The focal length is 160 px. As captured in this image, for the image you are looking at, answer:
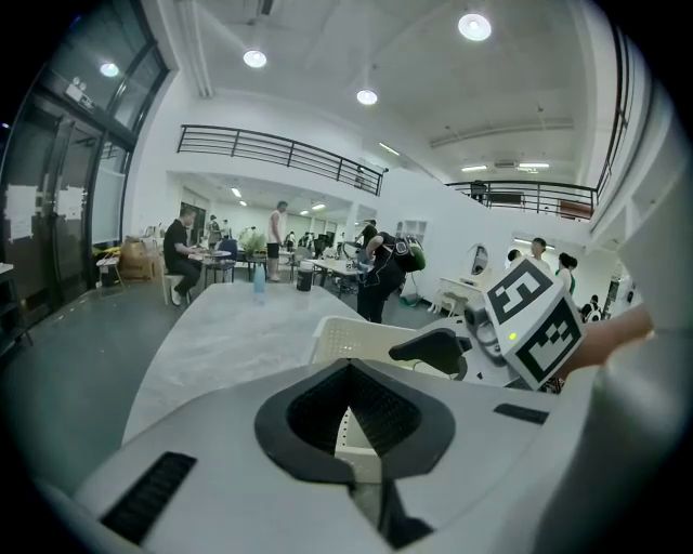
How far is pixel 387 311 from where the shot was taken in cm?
285.4

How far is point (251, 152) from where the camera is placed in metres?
3.095

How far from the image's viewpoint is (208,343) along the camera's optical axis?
0.339 metres

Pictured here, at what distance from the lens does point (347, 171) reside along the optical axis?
4216 millimetres

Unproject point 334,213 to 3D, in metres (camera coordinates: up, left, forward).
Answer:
(2.197, 0.380, 5.112)

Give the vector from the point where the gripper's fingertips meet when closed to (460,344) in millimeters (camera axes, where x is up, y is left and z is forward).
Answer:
(-19, -122, 46)

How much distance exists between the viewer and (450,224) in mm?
2969

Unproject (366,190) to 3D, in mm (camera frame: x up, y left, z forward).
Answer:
(2783, -643, 4668)

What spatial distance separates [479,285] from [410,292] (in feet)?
4.667

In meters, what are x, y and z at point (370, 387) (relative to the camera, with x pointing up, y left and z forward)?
(-0.057, -0.013, 0.078)

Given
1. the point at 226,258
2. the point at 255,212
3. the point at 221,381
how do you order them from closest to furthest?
1. the point at 221,381
2. the point at 226,258
3. the point at 255,212

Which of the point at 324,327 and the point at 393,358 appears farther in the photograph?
the point at 324,327

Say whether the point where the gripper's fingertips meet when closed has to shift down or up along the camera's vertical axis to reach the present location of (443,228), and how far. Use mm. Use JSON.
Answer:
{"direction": "up", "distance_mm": 1156}

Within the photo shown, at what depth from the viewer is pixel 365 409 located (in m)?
0.080

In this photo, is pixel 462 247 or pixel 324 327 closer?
pixel 324 327

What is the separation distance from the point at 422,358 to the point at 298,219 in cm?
571.1

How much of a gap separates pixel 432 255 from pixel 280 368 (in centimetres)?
363.7

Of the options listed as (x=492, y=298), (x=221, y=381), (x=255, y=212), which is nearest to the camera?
(x=492, y=298)

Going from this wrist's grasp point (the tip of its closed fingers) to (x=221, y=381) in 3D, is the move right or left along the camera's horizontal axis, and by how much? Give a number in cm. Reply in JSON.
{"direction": "left", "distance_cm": 25.9}

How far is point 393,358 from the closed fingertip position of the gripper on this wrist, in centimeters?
14.2

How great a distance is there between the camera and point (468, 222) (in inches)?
106.80

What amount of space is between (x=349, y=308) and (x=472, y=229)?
3.306m

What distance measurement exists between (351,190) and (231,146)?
3.468 m

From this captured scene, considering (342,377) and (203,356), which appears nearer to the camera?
(342,377)

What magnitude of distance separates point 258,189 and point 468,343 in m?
5.578

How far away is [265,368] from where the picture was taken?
324 mm

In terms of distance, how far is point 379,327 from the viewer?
334 mm
